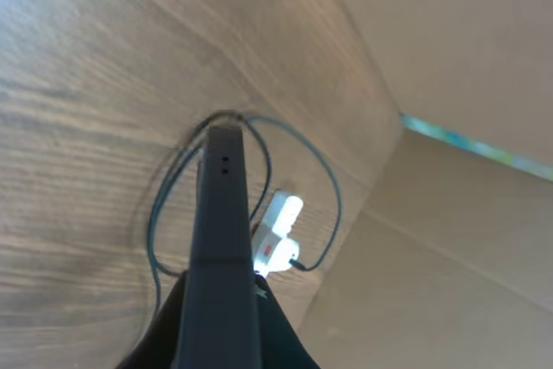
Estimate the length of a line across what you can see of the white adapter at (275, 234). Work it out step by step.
Physical size ≈ 11.2 cm
Edge pixels: (273, 270), (279, 191)
Size in the image = √((279 − 273)² + (270 − 191)²) = 79 px
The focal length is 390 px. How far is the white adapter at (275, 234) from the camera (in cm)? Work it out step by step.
Depth = focal length × physical size ÷ size in the image = 390 × 11.2 ÷ 79 = 55.3 cm
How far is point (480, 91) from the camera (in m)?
0.551
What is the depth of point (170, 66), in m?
0.349
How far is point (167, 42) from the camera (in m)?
0.337
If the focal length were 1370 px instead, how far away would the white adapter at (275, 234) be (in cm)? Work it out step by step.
Depth = focal length × physical size ÷ size in the image = 1370 × 11.2 ÷ 79 = 194.2 cm
